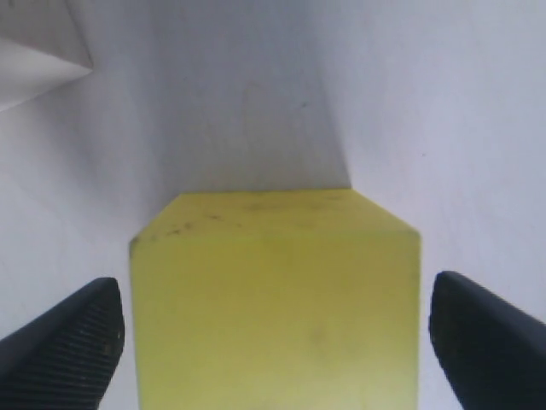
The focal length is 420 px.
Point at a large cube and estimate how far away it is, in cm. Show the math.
Pixel: (275, 299)
Edge pixels: (133, 299), (417, 299)
Apparent size = 417 - 133 = 284 px
Real size ~ 5.7 cm
Distance from the camera = focal length * real size / apparent size = 420 * 5.7 / 284 = 8.4 cm
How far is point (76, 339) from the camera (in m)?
0.10
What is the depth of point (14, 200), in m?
0.14
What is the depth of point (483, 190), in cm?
14.7
